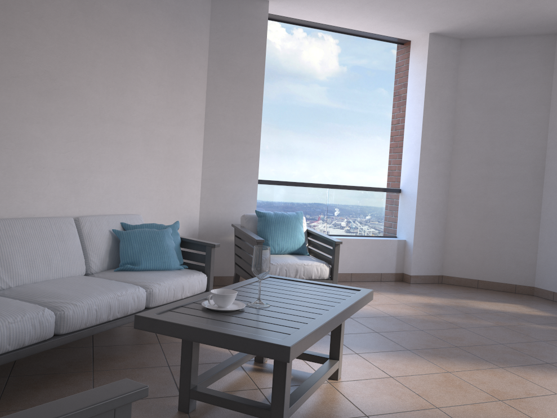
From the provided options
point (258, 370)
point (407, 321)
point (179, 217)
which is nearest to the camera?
point (258, 370)

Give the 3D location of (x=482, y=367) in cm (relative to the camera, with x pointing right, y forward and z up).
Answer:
(127, 312, -99)

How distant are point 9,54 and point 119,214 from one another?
4.13ft

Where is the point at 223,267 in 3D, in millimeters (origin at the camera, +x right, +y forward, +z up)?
(-553, 5049, -589)

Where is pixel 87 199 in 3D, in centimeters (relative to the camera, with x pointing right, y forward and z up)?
(-137, 359, 7)

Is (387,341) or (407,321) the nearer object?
(387,341)

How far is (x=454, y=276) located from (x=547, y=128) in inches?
77.2

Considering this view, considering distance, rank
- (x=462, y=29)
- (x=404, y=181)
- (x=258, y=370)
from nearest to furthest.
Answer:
(x=258, y=370), (x=462, y=29), (x=404, y=181)

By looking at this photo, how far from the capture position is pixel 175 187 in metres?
4.54

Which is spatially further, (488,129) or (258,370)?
(488,129)

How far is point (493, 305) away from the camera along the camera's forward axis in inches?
195

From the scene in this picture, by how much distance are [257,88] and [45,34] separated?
228 centimetres

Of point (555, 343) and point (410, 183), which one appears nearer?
point (555, 343)

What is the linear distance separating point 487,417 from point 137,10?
3638mm

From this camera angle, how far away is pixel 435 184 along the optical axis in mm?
5894

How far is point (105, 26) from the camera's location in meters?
3.61

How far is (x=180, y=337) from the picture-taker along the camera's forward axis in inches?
78.3

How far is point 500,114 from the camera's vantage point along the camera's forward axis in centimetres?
572

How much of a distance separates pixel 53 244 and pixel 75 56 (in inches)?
51.4

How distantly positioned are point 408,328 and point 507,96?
3.25 m

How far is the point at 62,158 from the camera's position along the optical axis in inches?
132

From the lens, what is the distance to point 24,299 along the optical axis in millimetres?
2544

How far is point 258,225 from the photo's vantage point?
15.3 ft
